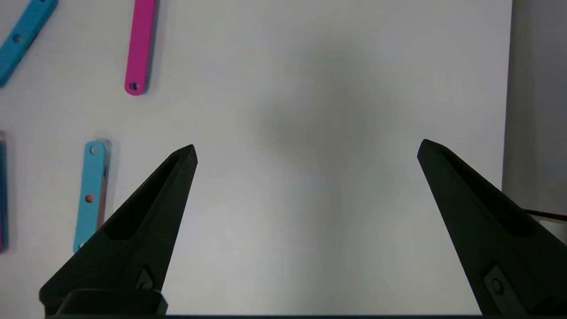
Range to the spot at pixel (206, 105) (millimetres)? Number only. 310
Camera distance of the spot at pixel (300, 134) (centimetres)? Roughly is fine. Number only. 31
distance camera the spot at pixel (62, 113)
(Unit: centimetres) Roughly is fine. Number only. 31
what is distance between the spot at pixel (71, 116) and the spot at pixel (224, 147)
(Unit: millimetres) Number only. 166
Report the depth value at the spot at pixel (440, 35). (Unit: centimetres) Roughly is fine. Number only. 32
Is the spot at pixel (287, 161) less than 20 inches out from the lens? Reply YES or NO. YES
